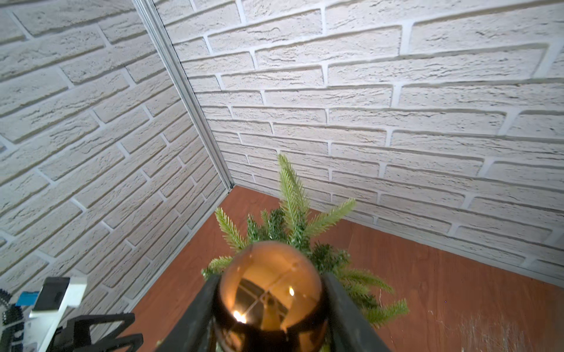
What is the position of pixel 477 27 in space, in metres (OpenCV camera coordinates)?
(0.276, -0.183, 0.266)

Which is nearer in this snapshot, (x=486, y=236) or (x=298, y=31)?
(x=298, y=31)

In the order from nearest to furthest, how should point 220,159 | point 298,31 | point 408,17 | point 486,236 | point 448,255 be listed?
point 408,17, point 298,31, point 486,236, point 448,255, point 220,159

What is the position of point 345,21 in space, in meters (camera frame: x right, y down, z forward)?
(0.128, -0.252, 0.351)

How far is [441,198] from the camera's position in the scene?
454 millimetres

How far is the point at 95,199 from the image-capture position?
534 mm

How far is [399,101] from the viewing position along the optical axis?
0.38 metres

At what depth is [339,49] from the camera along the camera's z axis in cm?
38.3

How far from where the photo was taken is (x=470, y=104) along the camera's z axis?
32.0 cm

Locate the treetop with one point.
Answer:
(289, 195)

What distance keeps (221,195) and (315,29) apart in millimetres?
731

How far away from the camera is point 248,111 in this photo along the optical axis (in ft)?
2.05

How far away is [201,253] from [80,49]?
1.976 feet

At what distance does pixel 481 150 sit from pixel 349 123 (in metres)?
0.23

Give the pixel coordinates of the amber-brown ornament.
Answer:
[270,292]

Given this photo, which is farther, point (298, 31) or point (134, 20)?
point (134, 20)

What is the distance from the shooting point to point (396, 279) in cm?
48.3

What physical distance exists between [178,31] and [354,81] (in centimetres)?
51.7

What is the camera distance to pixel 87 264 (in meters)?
0.54
